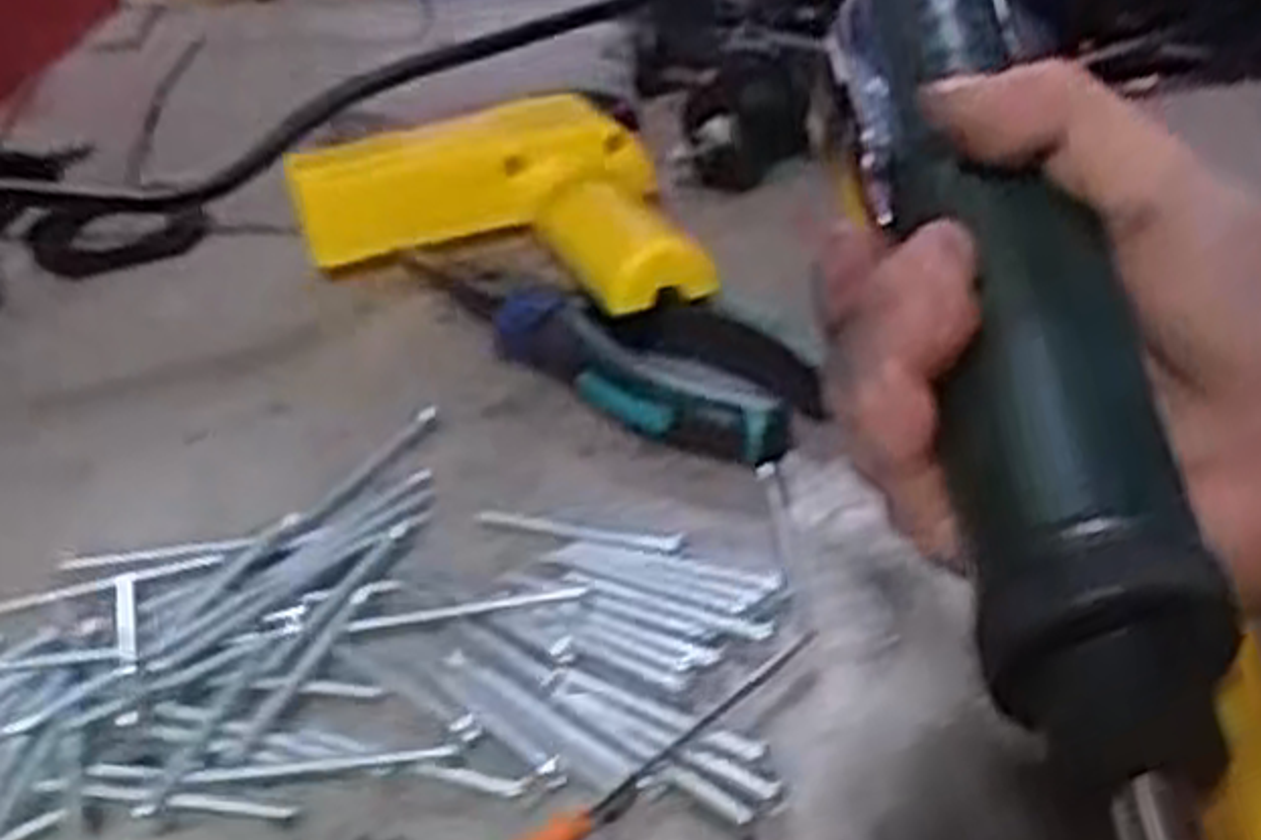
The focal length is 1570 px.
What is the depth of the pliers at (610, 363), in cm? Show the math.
Opposite edges: (409, 268), (819, 387)
Actual size across the view ≈ 12.6 cm
Size in the image = √((819 - 409)² + (387 - 268)²) = 427 px
Depth = focal length · actual size / size in the image = 1570 · 12.6 / 427 = 46.3 cm
